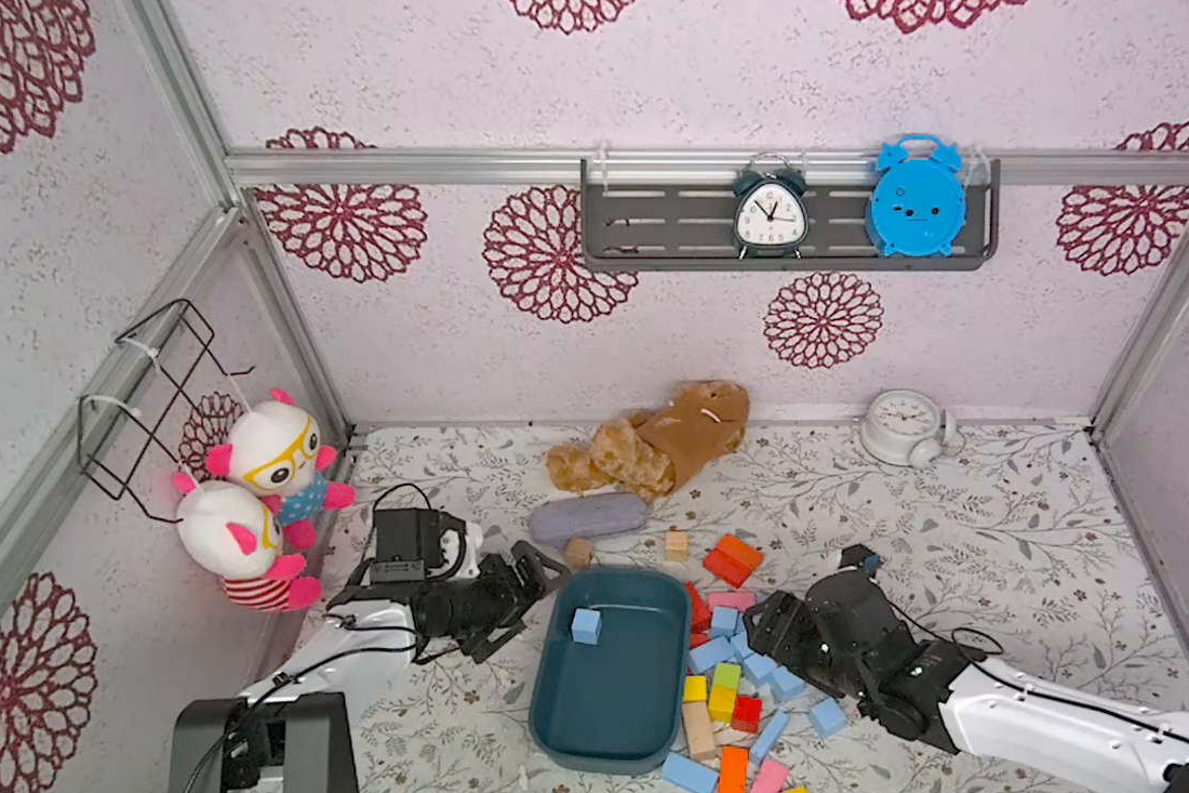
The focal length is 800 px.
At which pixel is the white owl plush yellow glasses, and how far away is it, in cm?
(276, 449), 95.4 cm
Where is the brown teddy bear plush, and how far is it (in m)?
(654, 450), 1.078 m
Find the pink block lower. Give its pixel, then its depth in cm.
(773, 776), 88.9 cm
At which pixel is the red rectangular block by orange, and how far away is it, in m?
(731, 560), 1.074 m
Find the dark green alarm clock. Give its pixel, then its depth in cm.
(770, 209), 91.7 cm
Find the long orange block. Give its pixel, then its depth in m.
(734, 781), 0.880 m
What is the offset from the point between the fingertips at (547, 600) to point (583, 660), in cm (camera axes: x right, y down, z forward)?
3.3, 8.0, 6.1
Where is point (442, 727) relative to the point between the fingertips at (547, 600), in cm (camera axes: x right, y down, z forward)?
-12.3, 14.8, 0.9
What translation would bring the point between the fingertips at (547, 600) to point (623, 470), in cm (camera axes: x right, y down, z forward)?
7.9, -15.4, 9.7
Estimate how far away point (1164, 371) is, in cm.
114.4
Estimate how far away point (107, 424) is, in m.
0.74
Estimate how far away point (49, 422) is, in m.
0.71
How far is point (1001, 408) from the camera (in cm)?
127.0
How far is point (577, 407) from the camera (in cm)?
126.0
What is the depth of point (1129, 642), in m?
1.00
